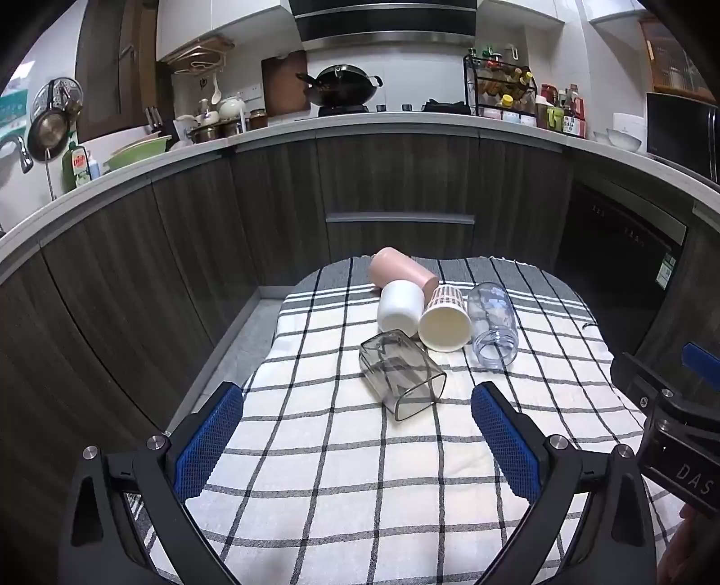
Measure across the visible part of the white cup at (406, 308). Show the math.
Real span ≈ 6.1 cm
Edge pixels: (379, 303), (422, 311)
Span in the image = √((422 - 379)² + (311 - 303)²) = 44 px
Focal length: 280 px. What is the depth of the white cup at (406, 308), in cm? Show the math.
Depth = focal length × real span / span in the image = 280 × 6.1 / 44 = 38.8 cm
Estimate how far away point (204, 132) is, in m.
1.163
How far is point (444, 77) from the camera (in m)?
1.024
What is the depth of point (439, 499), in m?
0.206
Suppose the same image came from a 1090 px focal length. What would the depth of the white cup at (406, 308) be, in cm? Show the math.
Depth = focal length × real span / span in the image = 1090 × 6.1 / 44 = 151.1 cm
